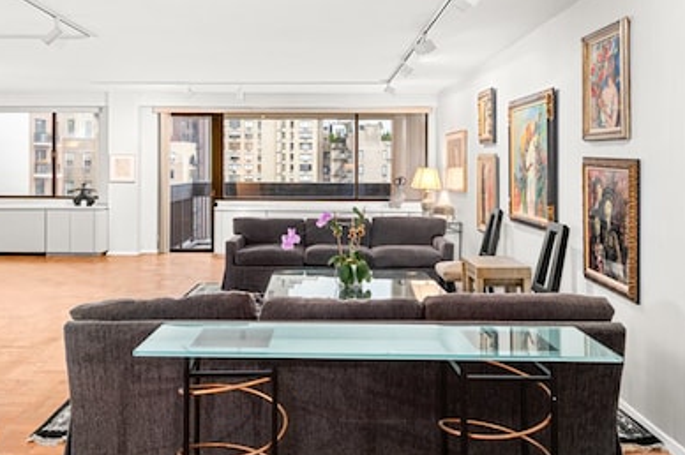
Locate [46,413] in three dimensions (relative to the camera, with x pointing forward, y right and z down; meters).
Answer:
(4.04, -1.59, 1.00)

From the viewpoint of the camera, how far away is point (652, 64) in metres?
3.42

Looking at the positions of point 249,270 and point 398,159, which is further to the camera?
point 398,159

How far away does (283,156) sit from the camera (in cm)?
1136

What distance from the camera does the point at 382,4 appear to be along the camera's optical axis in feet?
15.7

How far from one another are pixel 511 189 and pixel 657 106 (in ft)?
9.63

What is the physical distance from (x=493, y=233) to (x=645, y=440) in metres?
3.34

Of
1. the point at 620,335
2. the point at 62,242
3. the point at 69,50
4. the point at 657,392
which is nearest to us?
the point at 620,335

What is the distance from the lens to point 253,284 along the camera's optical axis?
7.63 metres

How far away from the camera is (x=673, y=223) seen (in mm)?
3287

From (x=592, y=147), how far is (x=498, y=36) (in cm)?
186

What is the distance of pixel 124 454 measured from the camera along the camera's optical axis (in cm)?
321

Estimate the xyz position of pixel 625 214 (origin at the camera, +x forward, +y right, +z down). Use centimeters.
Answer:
(377, 154, -7)

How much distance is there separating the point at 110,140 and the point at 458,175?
5479 millimetres

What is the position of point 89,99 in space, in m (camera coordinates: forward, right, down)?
(10.96, -3.86, -1.97)

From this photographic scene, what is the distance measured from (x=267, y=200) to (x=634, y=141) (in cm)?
805

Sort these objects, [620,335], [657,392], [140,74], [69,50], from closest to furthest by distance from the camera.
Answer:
[620,335] → [657,392] → [69,50] → [140,74]

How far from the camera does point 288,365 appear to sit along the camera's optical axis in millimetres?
3096

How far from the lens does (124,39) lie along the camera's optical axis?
6385 mm

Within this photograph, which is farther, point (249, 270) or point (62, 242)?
point (62, 242)

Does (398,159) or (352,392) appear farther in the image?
(398,159)

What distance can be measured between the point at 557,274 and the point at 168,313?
2668 millimetres

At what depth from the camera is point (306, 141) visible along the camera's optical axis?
37.3 ft
